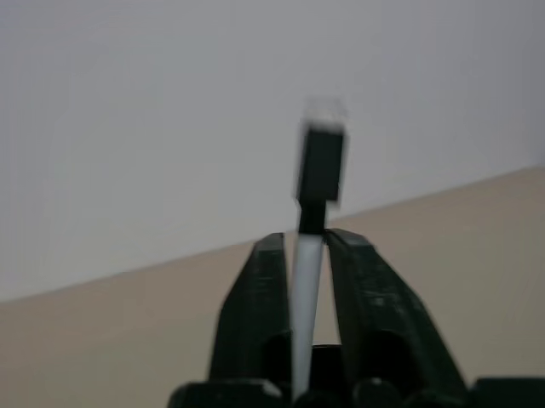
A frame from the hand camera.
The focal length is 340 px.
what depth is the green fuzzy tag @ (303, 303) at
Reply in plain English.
I can't see the green fuzzy tag here.

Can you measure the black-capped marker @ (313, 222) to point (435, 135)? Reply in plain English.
Measured in 3D, the distance from the black-capped marker @ (313, 222) to point (435, 135) is 0.644 metres.

